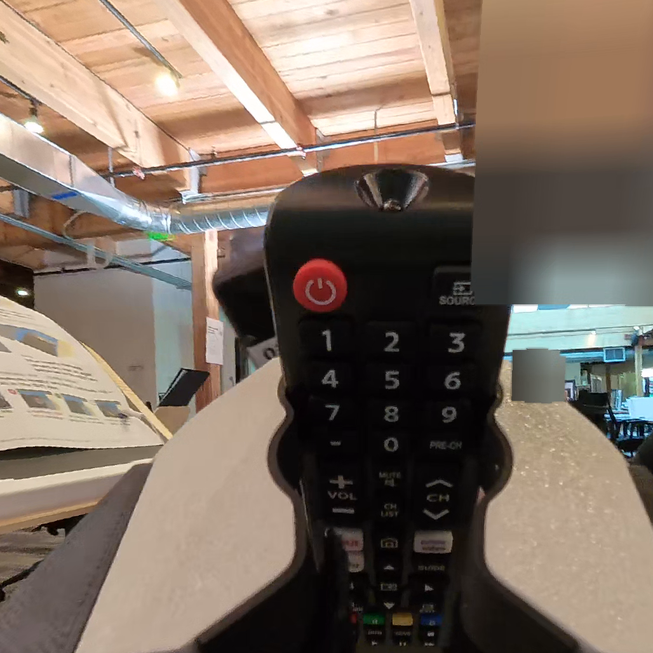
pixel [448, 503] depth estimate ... 0.11 m.
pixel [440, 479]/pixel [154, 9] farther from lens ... Pixel [154, 9].
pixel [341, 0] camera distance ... 3.43 m.
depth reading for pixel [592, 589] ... 0.06 m.
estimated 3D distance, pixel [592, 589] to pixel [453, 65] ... 4.37 m.
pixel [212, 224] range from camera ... 4.82 m.
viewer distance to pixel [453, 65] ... 3.91 m.
